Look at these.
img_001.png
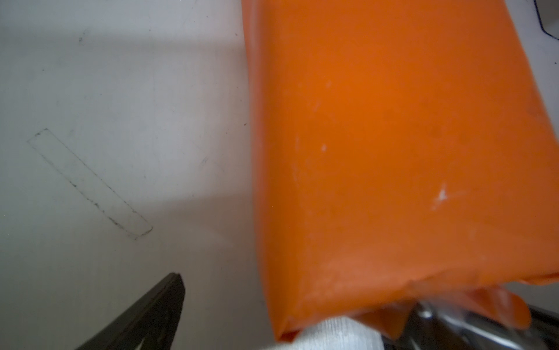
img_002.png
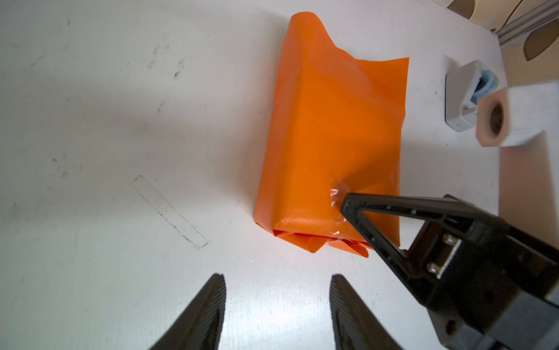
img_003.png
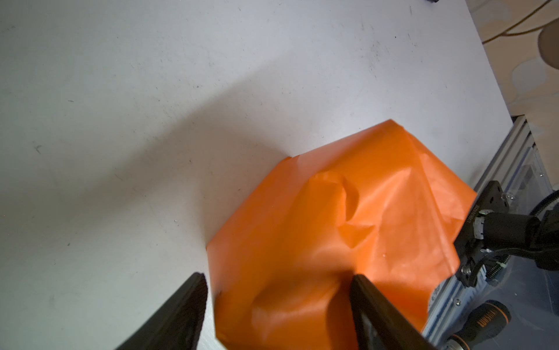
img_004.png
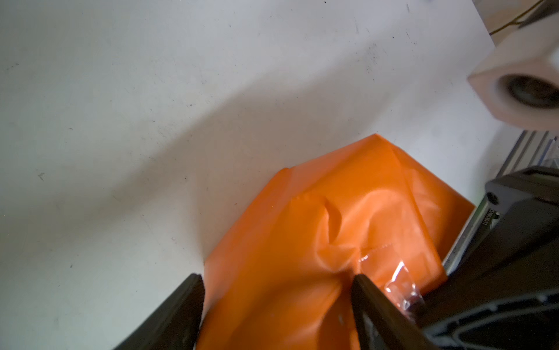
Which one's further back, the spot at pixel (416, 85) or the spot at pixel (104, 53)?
spot at pixel (416, 85)
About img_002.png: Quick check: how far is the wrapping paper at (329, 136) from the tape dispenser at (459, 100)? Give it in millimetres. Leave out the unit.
356
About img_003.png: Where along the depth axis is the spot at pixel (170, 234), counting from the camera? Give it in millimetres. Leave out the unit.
179
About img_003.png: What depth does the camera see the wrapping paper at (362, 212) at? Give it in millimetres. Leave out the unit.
94
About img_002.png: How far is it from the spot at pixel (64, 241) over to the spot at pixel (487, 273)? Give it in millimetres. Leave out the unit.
312
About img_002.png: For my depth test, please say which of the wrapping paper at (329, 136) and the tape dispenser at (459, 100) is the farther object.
tape dispenser
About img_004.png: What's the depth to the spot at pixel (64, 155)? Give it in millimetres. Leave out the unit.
163
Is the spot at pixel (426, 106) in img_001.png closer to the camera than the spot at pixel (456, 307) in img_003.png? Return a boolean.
True
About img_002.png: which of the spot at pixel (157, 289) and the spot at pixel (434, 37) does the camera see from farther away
spot at pixel (434, 37)
